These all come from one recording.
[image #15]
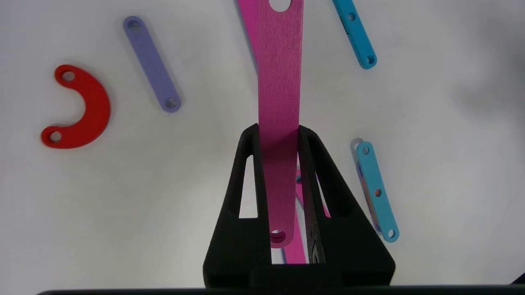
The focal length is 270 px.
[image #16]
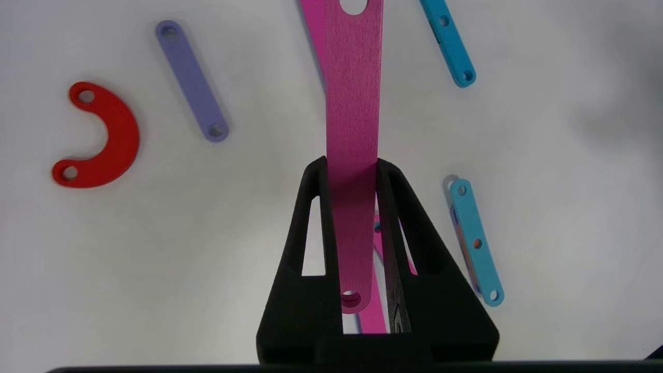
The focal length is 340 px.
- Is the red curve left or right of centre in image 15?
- left
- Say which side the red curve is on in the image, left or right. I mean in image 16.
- left
